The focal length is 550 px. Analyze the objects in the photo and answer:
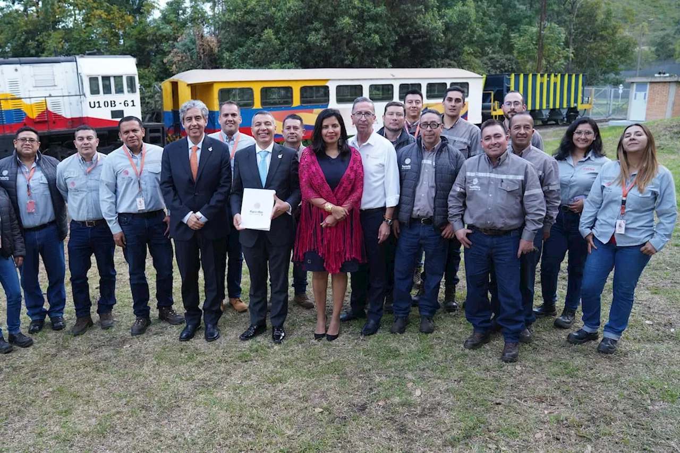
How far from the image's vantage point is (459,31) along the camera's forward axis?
23859 mm

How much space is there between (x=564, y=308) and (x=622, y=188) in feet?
4.39

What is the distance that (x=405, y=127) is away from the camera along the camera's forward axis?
17.0 feet

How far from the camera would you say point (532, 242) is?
4.05 metres

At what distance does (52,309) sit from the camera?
5.14m

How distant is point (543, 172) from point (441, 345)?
1.61 meters

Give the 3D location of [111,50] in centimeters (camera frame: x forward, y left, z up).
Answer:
(2342, 978, 754)

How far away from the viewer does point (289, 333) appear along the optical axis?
4.88 meters

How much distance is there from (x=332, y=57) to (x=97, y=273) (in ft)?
52.8

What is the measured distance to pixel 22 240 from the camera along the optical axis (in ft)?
15.2

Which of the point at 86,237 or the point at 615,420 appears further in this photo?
the point at 86,237

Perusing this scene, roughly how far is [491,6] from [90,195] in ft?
107

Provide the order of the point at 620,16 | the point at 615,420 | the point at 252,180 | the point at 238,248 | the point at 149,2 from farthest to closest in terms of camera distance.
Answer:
1. the point at 620,16
2. the point at 149,2
3. the point at 238,248
4. the point at 252,180
5. the point at 615,420

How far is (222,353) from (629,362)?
10.4 ft

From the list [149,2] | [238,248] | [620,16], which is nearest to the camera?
[238,248]

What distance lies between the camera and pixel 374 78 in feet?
56.3

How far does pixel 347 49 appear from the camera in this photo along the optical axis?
2102cm

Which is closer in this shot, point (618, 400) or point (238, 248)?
point (618, 400)

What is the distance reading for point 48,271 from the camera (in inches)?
197

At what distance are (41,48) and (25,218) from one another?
74.2 feet

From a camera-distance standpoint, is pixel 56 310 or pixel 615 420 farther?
pixel 56 310

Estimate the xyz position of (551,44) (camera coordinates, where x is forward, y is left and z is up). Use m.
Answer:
(31.27, -12.08, 10.37)

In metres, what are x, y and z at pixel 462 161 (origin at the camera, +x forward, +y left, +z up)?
(4.45, -1.00, 0.53)
